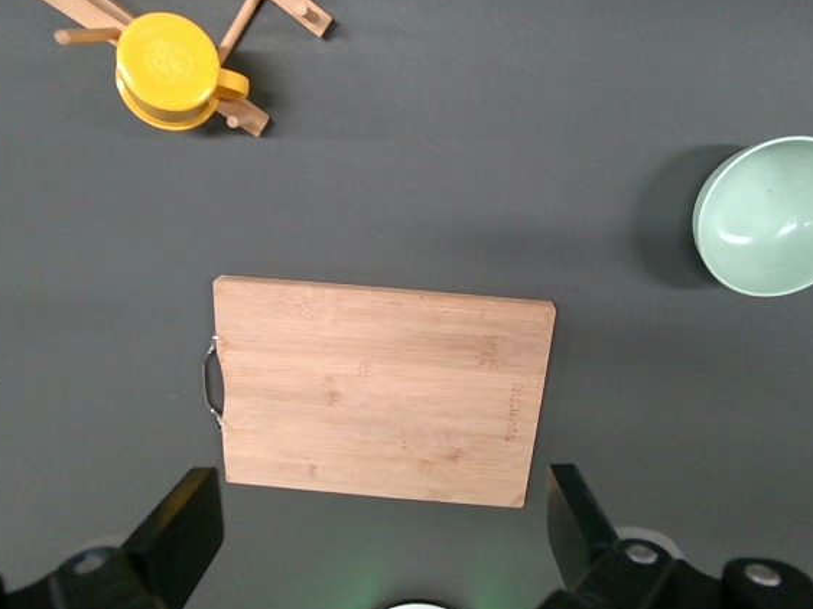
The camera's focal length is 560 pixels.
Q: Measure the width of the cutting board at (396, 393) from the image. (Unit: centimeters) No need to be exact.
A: About 32 cm.
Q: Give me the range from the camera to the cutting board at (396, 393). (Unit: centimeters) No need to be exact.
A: About 57 cm.
